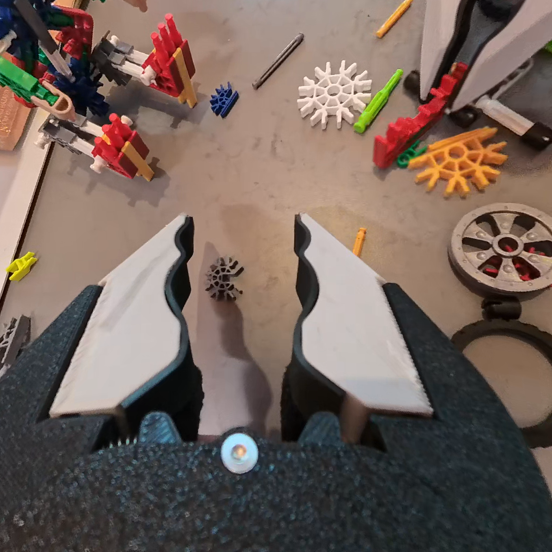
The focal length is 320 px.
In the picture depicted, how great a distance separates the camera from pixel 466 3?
0.388 ft

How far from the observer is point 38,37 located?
5.25 inches

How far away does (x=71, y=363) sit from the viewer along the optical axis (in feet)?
0.222

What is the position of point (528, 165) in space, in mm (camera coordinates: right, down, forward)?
(109, -50, 147)

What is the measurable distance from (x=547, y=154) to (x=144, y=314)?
0.177 meters

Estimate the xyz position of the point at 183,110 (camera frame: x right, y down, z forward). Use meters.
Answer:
(-0.060, -0.105, 0.186)

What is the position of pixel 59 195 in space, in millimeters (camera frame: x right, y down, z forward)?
(-146, -55, 194)

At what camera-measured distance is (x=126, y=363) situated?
0.069m

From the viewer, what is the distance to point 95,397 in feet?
0.205

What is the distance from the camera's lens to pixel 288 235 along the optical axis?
162 mm

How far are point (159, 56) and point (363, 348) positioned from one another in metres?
0.164

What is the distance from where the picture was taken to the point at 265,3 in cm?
18.7

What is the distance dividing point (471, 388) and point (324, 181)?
117 millimetres

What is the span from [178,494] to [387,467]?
0.105ft

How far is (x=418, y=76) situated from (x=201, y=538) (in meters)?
0.192

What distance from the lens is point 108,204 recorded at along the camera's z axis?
18.6cm

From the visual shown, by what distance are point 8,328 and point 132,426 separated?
17.1 cm

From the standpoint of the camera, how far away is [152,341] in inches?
2.92
